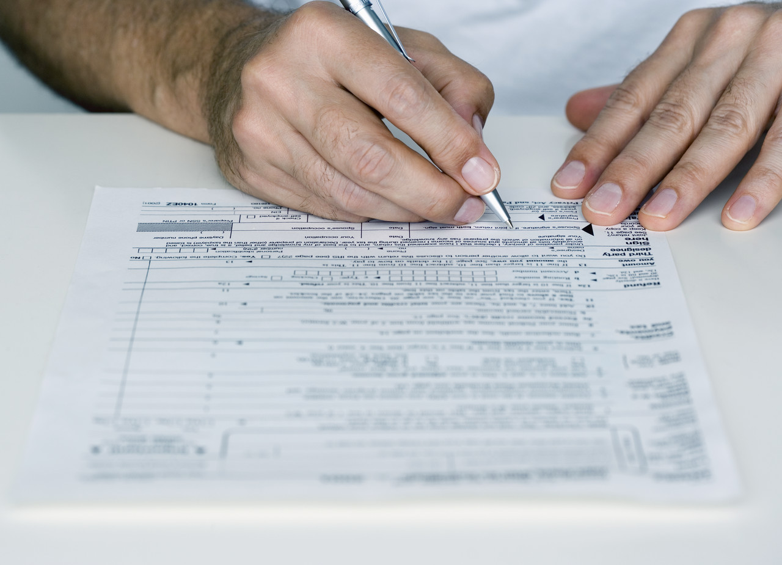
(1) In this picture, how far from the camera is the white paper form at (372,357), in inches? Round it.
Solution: About 12 inches.
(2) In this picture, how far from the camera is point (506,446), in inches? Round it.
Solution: About 11 inches.
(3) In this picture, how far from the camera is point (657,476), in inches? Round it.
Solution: About 11 inches.
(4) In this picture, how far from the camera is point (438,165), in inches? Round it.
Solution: About 14 inches.
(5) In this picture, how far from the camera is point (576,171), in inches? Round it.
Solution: About 15 inches.
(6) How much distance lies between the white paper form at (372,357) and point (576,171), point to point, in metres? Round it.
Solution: About 0.14 metres.
